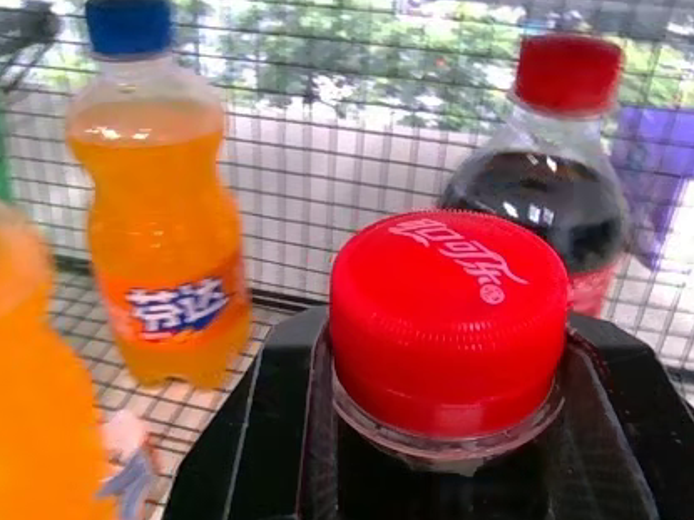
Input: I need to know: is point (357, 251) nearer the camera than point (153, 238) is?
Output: Yes.
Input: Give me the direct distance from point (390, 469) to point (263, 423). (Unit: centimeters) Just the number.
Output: 2.2
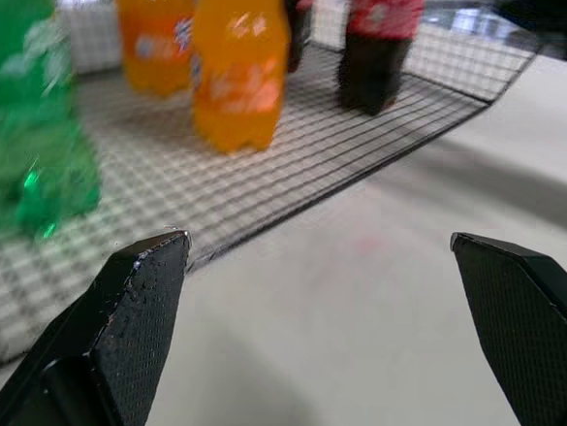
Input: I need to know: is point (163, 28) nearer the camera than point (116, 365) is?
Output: No.
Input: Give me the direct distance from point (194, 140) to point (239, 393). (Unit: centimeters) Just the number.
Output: 18.4
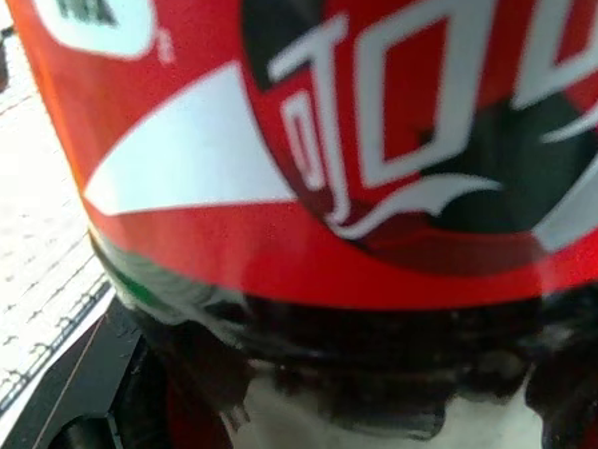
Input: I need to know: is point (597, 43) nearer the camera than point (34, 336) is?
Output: Yes.
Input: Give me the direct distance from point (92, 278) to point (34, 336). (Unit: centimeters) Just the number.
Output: 3.1
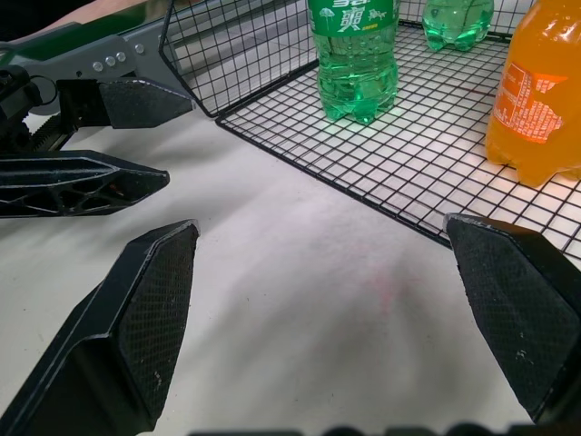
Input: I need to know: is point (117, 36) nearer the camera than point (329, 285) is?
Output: No.
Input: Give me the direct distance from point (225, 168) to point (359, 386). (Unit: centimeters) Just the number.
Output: 17.4
